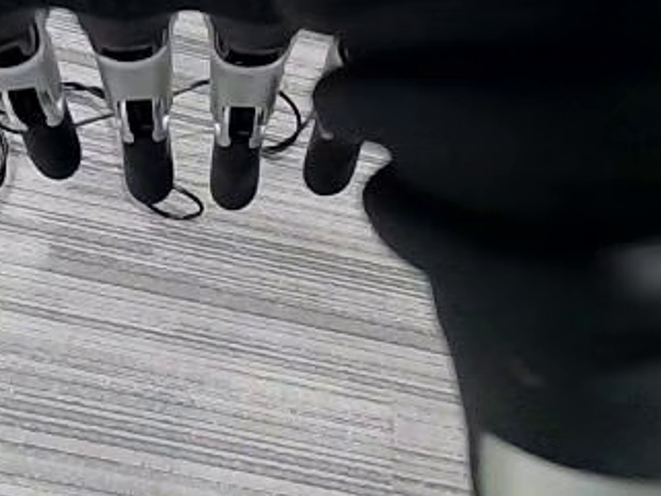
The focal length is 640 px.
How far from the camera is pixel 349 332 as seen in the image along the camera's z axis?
691 mm

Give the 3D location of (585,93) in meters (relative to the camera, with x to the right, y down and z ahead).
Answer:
(0.018, -0.011, 0.051)

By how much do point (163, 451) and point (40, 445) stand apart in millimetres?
128

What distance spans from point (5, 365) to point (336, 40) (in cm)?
67.5

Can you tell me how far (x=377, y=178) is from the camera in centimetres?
6.9

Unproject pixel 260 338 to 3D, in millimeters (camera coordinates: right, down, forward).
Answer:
(-72, 94, 659)

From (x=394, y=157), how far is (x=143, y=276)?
665mm

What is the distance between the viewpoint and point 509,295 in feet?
0.201

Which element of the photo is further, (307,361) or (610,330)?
(307,361)

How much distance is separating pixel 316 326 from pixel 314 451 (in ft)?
0.432

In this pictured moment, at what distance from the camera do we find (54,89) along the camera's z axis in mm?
148

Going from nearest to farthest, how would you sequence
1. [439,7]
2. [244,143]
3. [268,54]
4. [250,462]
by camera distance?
1. [439,7]
2. [268,54]
3. [244,143]
4. [250,462]

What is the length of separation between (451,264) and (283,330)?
61.6 cm

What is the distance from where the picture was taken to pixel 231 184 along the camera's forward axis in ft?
0.647

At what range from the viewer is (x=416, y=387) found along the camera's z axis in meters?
0.684

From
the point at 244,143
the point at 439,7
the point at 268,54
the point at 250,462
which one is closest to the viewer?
the point at 439,7

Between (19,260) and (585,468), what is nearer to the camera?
(585,468)

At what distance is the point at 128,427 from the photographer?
0.617 m

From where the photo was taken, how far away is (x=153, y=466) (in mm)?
592

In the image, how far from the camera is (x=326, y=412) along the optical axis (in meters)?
0.637

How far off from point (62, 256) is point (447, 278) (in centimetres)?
72.6

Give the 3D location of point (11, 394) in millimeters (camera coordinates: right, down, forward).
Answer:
(-327, 151, 617)

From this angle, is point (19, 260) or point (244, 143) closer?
point (244, 143)
